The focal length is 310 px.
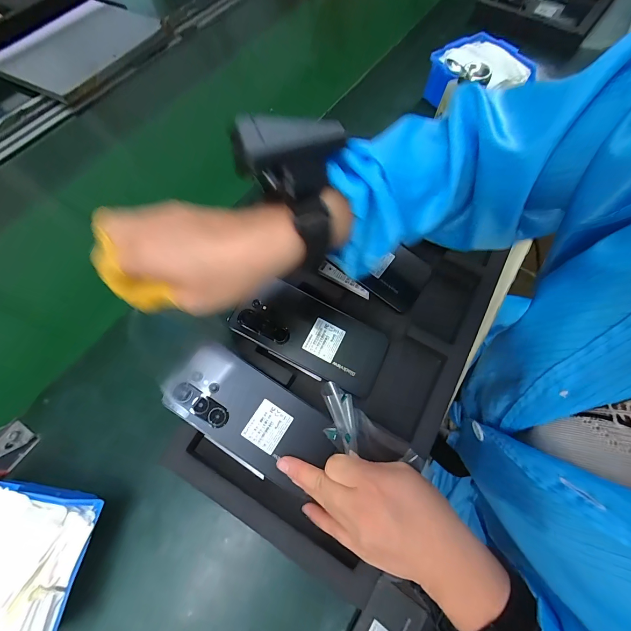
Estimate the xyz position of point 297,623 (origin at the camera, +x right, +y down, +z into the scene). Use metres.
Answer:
(-0.016, 0.268, 0.271)

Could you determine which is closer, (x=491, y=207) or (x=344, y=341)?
(x=491, y=207)

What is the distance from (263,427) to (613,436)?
25.8cm

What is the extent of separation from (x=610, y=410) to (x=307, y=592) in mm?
281

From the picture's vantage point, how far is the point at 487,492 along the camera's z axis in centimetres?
27.7

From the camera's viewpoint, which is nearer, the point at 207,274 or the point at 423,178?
the point at 207,274

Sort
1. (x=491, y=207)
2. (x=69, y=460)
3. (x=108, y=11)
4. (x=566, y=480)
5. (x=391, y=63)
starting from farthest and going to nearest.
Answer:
1. (x=108, y=11)
2. (x=391, y=63)
3. (x=69, y=460)
4. (x=491, y=207)
5. (x=566, y=480)

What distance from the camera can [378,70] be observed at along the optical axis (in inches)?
23.45

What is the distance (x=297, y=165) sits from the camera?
19.4 centimetres

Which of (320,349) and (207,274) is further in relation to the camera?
(320,349)

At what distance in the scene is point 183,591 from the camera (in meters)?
0.280

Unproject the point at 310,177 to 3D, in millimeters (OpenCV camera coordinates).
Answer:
(-3, -89, 199)

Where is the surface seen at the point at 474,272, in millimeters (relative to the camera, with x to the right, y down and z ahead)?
(198, -54, 387)

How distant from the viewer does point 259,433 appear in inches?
11.94

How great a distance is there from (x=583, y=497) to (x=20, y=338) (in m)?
1.607

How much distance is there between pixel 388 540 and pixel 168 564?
8.24 inches

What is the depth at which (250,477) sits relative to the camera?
0.312 m

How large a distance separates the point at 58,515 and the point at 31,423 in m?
0.133

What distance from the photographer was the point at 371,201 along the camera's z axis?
212 millimetres

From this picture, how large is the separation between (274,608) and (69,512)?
0.196m

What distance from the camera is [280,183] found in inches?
7.41

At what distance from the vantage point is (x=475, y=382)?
0.351 m

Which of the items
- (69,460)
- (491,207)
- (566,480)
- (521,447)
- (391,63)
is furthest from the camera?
(391,63)
